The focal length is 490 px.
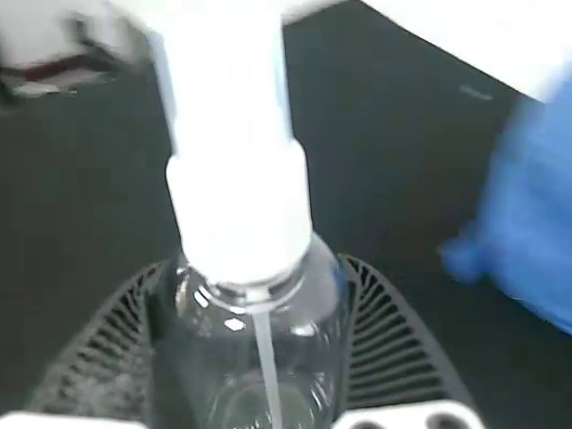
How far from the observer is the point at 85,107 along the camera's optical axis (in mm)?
364

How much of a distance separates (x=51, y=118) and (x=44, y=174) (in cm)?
5.9

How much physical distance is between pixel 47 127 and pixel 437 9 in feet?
1.202

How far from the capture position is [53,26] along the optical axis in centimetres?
144.1

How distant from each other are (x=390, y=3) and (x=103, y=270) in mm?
410

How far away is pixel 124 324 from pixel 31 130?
0.298m

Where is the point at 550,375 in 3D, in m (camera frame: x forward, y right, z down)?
(0.231, 0.121, 0.074)

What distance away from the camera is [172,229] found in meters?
0.289

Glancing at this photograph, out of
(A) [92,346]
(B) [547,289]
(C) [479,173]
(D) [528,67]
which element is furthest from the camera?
(D) [528,67]

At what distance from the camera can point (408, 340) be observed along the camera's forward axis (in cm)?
9.9

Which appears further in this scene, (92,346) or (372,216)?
(372,216)

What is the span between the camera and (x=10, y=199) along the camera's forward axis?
30.7 cm

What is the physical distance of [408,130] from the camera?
347 millimetres

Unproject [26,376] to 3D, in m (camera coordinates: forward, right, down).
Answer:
(0.233, -0.122, 0.076)

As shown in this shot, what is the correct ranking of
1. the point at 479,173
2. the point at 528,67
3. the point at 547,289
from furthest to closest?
the point at 528,67 → the point at 479,173 → the point at 547,289

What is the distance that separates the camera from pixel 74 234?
0.288 m

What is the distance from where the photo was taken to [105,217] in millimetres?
295

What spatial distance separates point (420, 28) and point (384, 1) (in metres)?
0.058

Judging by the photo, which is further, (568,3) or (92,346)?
(568,3)

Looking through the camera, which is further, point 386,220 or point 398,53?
point 398,53

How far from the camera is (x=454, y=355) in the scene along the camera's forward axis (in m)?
0.237

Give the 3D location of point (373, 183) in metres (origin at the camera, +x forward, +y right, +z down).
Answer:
(0.312, 0.055, -0.020)

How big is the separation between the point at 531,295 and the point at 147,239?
0.206m
